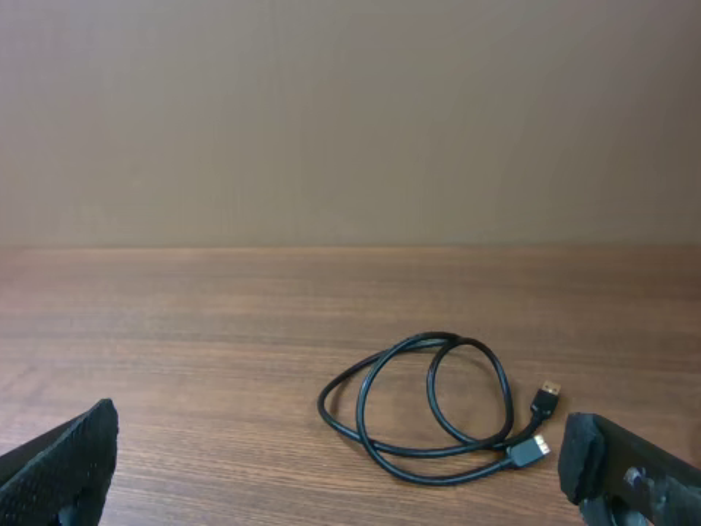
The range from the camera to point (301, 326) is 47.5 centimeters.
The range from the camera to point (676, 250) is 54.9 centimeters.
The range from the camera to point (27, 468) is 6.9 centimeters.
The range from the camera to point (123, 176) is 67.1 centimeters.
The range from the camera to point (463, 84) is 53.4 centimeters.
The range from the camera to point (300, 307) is 51.1 centimeters.
